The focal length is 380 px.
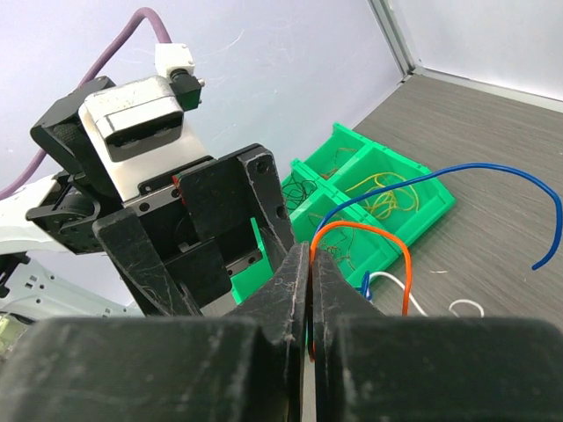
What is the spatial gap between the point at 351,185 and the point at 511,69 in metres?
0.357

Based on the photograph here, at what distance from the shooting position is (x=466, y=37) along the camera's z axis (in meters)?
0.691

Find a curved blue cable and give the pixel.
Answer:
(508, 169)

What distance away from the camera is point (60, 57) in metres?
0.692

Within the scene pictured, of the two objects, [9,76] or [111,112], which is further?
[9,76]

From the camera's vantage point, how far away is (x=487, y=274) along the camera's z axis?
1.599ft

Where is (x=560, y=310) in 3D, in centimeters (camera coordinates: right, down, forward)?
(32.6, 11.7, 41.1)

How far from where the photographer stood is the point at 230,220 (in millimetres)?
261

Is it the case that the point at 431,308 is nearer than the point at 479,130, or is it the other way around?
the point at 431,308

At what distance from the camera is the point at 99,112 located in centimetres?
20.2

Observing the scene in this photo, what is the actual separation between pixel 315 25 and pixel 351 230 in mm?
462

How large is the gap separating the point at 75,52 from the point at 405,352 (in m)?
0.813

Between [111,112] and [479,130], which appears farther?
[479,130]

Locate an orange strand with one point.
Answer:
[373, 229]

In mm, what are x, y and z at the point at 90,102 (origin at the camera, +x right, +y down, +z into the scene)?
(-96, -55, 202)

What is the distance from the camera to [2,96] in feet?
2.262

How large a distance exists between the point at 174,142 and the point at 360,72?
30.46 inches

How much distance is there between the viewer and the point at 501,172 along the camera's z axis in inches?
22.42

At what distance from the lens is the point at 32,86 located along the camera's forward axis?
0.697 meters
